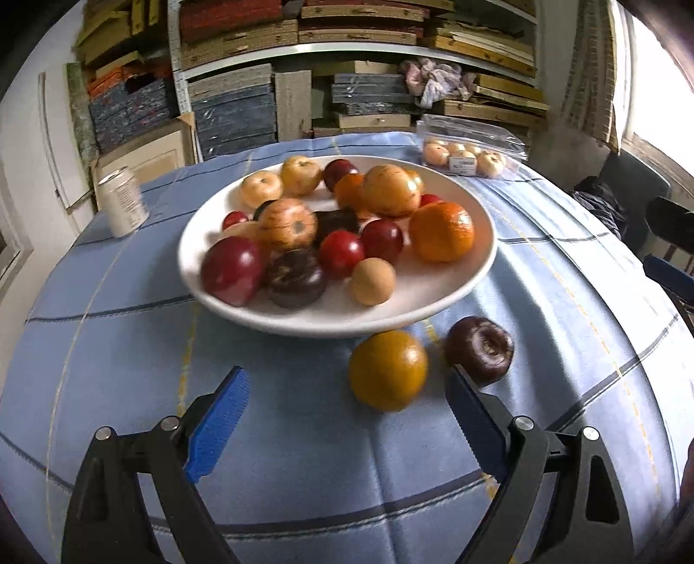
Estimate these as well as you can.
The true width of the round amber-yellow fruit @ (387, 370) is 3.8 cm.
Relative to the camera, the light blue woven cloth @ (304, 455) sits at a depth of 11.1 cm.
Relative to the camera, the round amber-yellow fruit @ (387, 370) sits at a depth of 11.6 cm.
